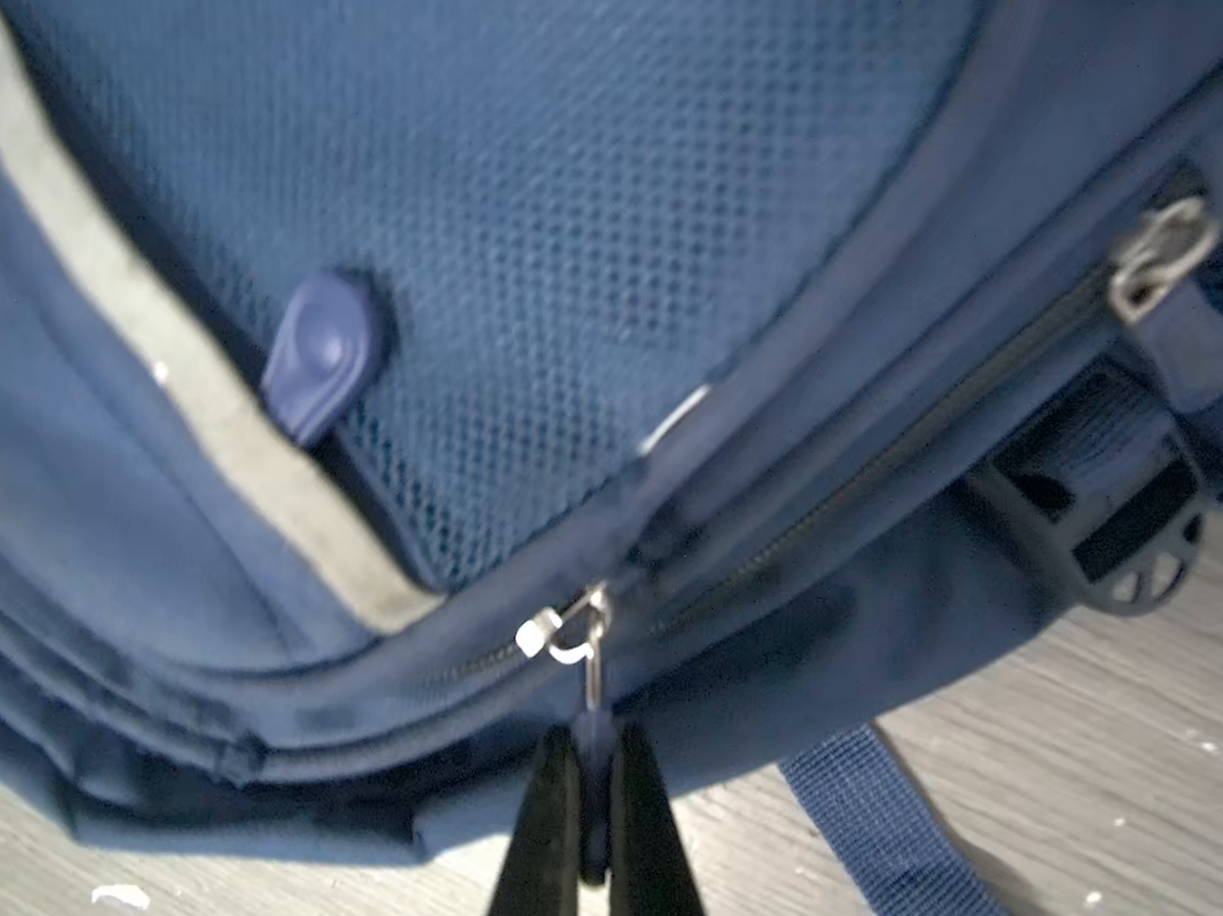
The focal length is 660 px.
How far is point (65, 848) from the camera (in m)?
0.181
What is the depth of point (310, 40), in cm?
7.3
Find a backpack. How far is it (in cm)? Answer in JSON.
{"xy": [385, 219], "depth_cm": 7.1}
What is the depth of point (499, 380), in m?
0.071
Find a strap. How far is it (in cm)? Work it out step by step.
Pixel: (940, 912)
Opposite edges: (864, 896), (947, 837)
Apparent span = sqrt((947 - 864)^2 + (896 - 837)^2) = 102 px
Real span: about 2.3 cm
Depth = focal length * real span / apparent span = 660 * 2.3 / 102 = 14.9 cm
